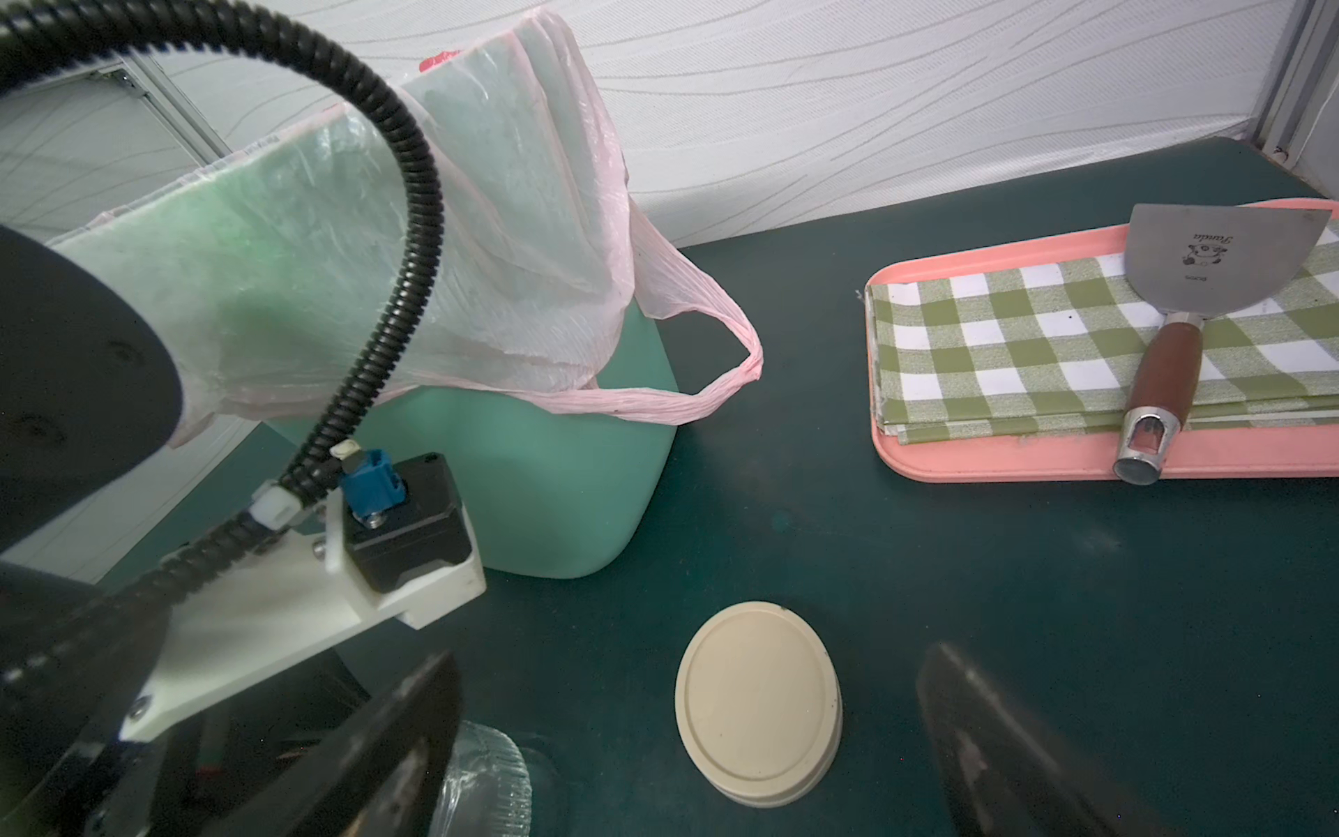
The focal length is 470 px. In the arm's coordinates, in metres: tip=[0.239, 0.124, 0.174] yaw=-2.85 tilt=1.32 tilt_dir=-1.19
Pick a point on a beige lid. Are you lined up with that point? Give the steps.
Beige lid: pixel (755, 692)
Spot straight below the gripper: (810, 831)
Error right in the image ≈ -0.015 m
Error up in the image ≈ 0.047 m
Image right, in the arm's axes = (cos(yaw), sin(yaw)) = (cos(-2.85), sin(-2.85)) = (-0.958, -0.287)
Image up, in the arm's axes = (-sin(yaw), cos(yaw)) = (0.287, -0.958)
Move = error right × image right + error up × image up = -0.015 × (-0.958, -0.287) + 0.047 × (0.287, -0.958) = (0.028, -0.041) m
New position = tip + move = (0.239, 0.124) + (0.028, -0.041) = (0.267, 0.083) m
Distance to move = √(0.028² + (-0.041)²) = 0.050 m
Lined up (within 0.02 m)? 0.050 ≥ 0.02, so no
